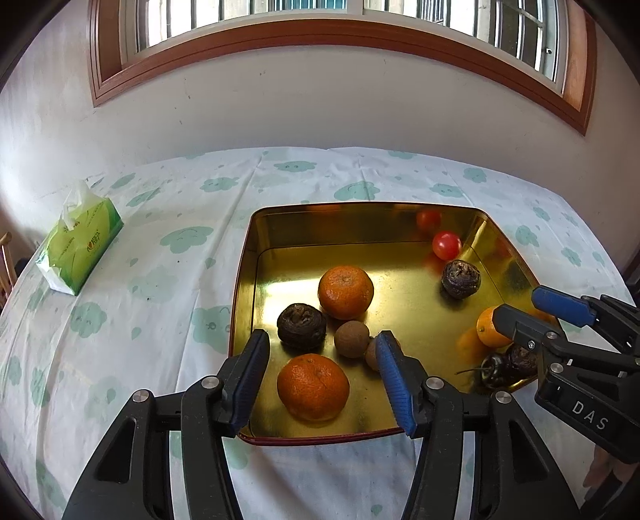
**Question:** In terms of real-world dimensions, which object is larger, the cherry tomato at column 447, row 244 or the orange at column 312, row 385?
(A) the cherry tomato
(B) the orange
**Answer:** (B)

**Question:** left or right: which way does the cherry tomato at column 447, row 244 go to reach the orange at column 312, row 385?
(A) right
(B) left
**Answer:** (B)

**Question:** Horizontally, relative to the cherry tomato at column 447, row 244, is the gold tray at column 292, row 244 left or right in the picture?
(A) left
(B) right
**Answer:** (A)

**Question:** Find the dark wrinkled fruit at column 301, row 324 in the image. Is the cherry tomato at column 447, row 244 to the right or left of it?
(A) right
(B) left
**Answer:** (A)

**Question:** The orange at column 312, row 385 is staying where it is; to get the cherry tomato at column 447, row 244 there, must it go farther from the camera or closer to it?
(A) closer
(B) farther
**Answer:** (A)

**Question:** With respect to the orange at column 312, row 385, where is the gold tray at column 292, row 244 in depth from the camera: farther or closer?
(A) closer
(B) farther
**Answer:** (B)

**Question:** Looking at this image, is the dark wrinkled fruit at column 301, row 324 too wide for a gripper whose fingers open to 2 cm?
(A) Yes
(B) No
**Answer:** (A)

